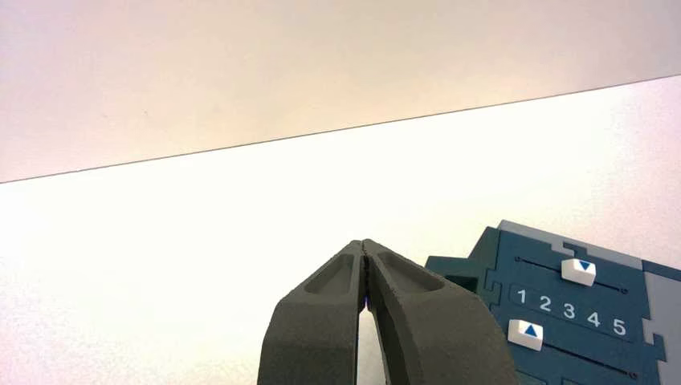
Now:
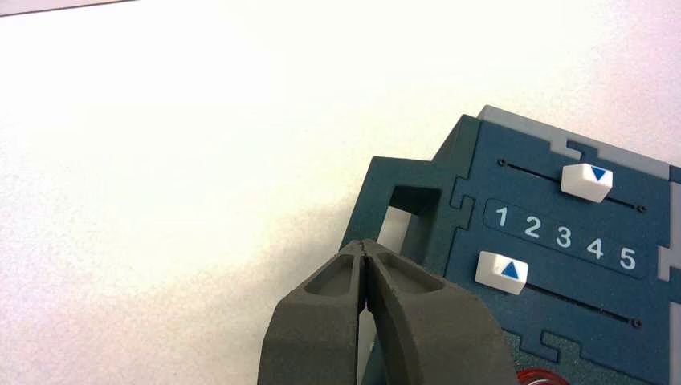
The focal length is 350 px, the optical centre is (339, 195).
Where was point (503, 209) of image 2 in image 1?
[523, 291]
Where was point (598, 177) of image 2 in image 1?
[585, 268]
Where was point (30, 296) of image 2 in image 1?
[170, 361]
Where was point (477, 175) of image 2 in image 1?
[501, 267]
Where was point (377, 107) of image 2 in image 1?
[421, 218]
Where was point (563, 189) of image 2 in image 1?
[563, 277]
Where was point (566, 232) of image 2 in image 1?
[570, 307]
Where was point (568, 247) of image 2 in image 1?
[573, 318]
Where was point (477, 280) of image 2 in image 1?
[509, 339]
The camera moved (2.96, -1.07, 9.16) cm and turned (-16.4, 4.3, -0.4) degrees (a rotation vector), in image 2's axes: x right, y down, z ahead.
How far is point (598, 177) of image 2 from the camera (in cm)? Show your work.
In image 1: (585, 268)
Lens distortion: small
With the camera's turn undone = (585, 268) rotated by (16.4, -4.3, 0.4) degrees = (544, 167)
Shift in x = 544 - 598 = -54 px
Pixels from centre = 544 - 339 = 205 px
Depth = (focal length * move right - pixels from centre * move ahead) / shift = (350 * 2.96 - 205 * 9.16) / (-54) = (1036 - 1877.8) / (-54) = -841.8 / (-54) = 15.6 cm
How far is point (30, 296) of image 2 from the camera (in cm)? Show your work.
In image 1: (170, 361)
Lens distortion: small
With the camera's turn undone = (170, 361) rotated by (16.4, -4.3, 0.4) degrees = (152, 253)
Shift in x = 152 - 30 = 122 px
Pixels from centre = 152 - 339 = -187 px
Depth = (focal length * move right - pixels from centre * move ahead) / shift = (350 * 2.96 - (-187) * 9.16) / 122 = (1036 - (-1712.92)) / 122 = 2748.92 / 122 = 22.5 cm
